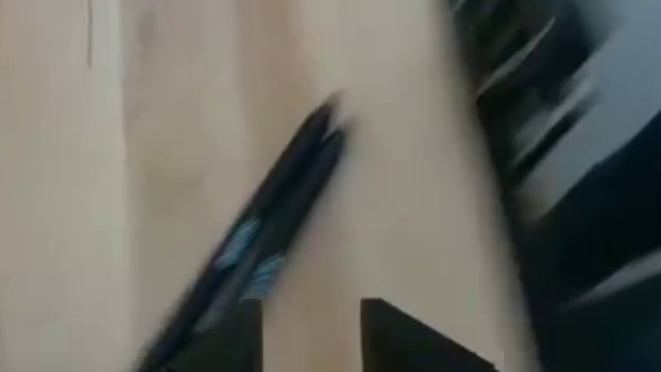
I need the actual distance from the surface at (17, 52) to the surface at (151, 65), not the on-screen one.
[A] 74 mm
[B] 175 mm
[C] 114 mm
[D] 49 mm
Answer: D
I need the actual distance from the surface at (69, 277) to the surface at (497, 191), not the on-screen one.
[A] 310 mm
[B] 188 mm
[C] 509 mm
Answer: B
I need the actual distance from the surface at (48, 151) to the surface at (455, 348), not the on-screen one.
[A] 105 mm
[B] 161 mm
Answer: B
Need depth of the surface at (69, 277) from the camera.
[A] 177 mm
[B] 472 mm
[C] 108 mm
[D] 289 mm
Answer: A
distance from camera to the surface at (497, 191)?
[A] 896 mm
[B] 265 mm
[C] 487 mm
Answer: B
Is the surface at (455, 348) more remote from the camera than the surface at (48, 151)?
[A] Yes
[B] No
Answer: B
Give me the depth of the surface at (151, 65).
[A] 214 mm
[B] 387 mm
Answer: A
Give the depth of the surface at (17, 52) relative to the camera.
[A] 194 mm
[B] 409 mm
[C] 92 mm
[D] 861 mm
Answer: A
